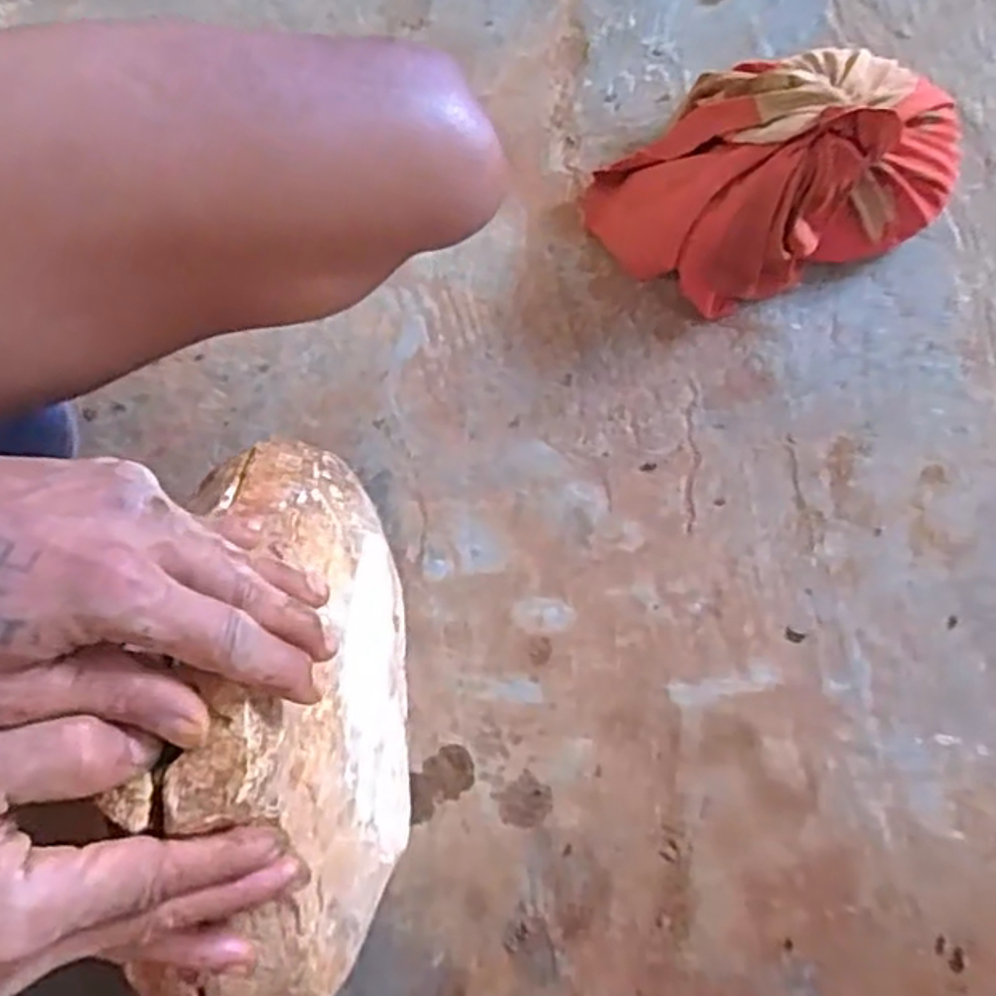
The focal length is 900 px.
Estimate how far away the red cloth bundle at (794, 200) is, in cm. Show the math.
Opposite edges: (596, 241), (955, 101)
Actual size ≈ 26.7 cm
Apparent size = √((955 - 596)² + (241 - 101)²) = 385 px
Distance = focal length · actual size / apparent size = 900 · 26.7 / 385 = 62.4 cm
